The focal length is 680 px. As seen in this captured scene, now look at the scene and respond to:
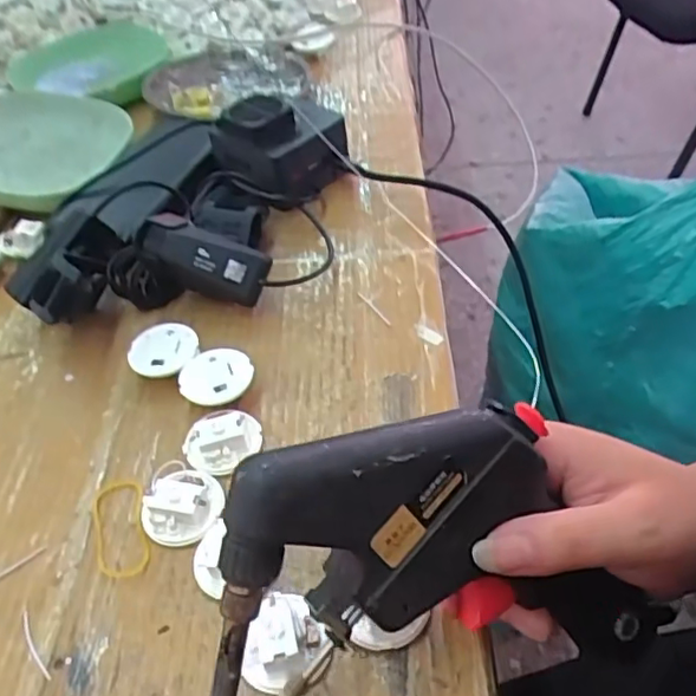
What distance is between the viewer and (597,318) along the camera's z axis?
0.70m

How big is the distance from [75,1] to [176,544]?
662mm

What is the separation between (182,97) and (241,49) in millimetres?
96

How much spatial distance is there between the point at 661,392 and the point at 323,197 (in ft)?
1.44

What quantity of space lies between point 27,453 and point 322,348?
0.17 meters

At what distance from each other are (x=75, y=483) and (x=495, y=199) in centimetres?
176.5

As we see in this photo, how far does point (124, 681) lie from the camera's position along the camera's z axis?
276mm

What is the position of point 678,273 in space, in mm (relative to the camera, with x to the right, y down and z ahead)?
(305, -69, 632)

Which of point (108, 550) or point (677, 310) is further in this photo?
point (677, 310)

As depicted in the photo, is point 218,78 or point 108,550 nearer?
point 108,550

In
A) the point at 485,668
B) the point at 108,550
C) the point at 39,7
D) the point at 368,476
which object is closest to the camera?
the point at 368,476

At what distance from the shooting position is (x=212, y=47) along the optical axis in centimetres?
64.0

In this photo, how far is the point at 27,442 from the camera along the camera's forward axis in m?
0.37

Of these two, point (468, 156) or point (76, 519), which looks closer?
point (76, 519)

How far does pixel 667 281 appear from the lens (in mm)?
639

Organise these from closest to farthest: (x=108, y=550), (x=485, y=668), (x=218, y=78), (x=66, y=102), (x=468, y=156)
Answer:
(x=485, y=668), (x=108, y=550), (x=66, y=102), (x=218, y=78), (x=468, y=156)

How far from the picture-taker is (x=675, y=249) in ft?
2.06

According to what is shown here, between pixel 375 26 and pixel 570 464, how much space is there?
579 millimetres

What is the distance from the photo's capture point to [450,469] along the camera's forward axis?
0.23 metres

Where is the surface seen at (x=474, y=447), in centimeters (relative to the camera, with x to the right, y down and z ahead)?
(4.3, 3.4, 23.3)

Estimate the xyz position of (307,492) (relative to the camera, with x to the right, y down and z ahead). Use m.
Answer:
(-0.012, 0.043, 0.206)

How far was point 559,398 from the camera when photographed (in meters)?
0.78

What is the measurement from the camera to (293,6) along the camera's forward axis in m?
0.71
